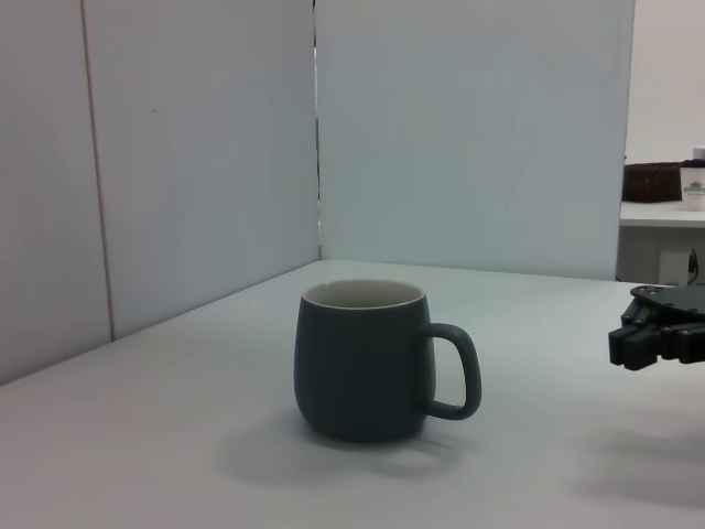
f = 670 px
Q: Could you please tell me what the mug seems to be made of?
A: The mug appears to be made of ceramic.
Q: How far is the grey cup at <365, 358> from where the picture was taken?
A: 0.382 m, roughly.
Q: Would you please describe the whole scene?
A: A dark grey-green mug with a pale interior stands on a white surface, with its handle pointing to the right. Plain white panels rise behind it and to the left, and part of a black mechanical device reaches in from the right edge. In the background on the right, a white ledge holds a dark brown object and a pale cup.
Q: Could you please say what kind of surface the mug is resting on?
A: It is resting on a smooth, plain white tabletop.
